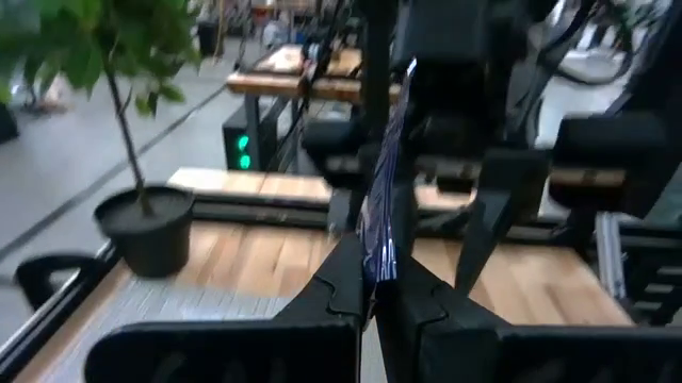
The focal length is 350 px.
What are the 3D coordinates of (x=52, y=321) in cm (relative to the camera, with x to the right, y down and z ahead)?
(-34.3, 15.1, 40.2)

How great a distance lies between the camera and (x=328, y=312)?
6.1 centimetres

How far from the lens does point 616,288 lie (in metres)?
0.509

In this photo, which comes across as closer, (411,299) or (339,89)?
(411,299)

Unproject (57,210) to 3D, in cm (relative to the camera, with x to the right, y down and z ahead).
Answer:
(-172.9, 9.7, 205.8)

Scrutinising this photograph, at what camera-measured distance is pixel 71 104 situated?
11.839 ft

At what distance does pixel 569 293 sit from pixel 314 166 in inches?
18.68

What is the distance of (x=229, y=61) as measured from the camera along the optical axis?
17.560 ft

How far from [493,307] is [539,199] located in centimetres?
34.6

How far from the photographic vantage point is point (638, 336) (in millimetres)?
35

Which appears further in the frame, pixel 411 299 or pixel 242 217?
pixel 242 217

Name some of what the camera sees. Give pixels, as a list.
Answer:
- dark packet (383,202)

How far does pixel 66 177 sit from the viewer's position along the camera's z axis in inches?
94.47

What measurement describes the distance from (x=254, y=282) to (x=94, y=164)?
2765 mm

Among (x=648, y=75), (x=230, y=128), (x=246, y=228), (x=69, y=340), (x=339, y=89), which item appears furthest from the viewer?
(x=230, y=128)

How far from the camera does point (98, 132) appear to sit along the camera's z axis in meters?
3.093

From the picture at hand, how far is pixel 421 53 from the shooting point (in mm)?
162

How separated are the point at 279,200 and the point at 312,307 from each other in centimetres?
59.1
